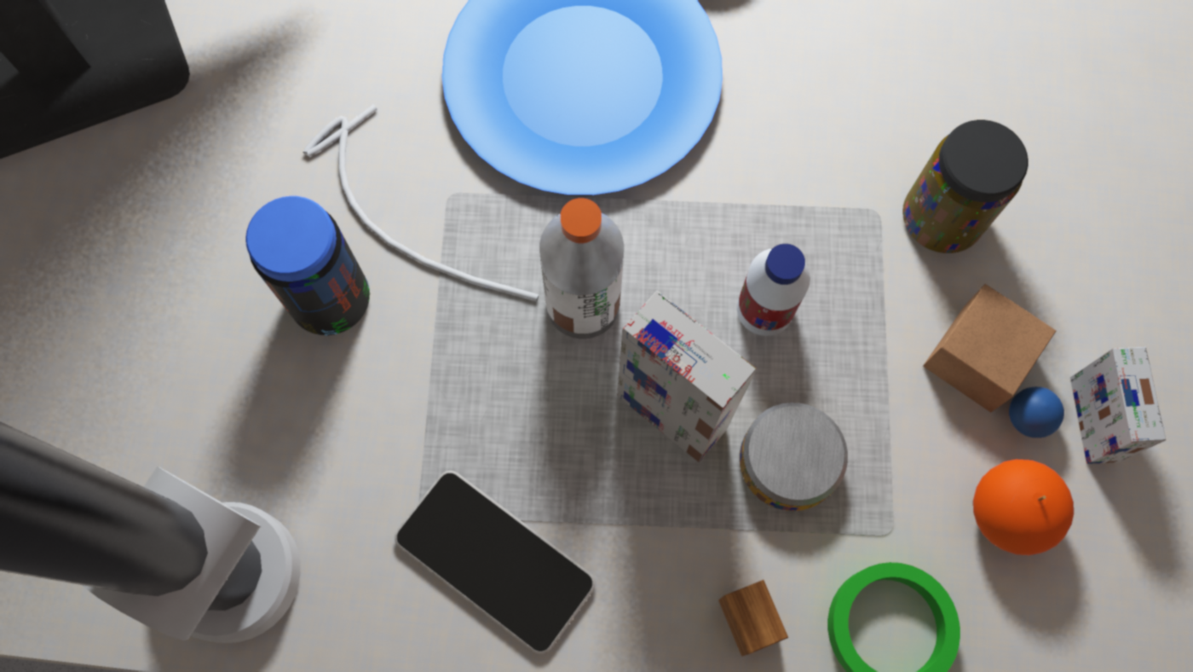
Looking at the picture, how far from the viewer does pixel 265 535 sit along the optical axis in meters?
0.88

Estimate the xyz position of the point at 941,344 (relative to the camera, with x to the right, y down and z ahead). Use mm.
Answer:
(288, 7, 930)

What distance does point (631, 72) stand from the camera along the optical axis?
104.4 centimetres

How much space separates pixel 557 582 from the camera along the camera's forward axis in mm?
894

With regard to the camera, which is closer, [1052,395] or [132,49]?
[1052,395]

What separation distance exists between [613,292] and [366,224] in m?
0.25

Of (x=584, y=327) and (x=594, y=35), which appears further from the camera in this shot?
(x=594, y=35)

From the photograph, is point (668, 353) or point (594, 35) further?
point (594, 35)

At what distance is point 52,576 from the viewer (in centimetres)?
56.2

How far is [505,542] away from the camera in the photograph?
2.964 feet

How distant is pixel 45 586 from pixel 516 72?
0.60 metres

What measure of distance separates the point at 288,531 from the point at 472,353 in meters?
0.21

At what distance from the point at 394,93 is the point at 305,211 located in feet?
0.77

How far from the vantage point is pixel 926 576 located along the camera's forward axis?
88.2 centimetres

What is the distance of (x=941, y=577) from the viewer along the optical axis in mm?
905

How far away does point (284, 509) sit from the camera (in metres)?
0.92

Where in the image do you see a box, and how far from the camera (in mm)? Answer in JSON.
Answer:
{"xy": [989, 349], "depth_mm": 909}

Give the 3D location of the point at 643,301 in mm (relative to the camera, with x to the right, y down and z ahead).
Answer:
(41, -30, 977)
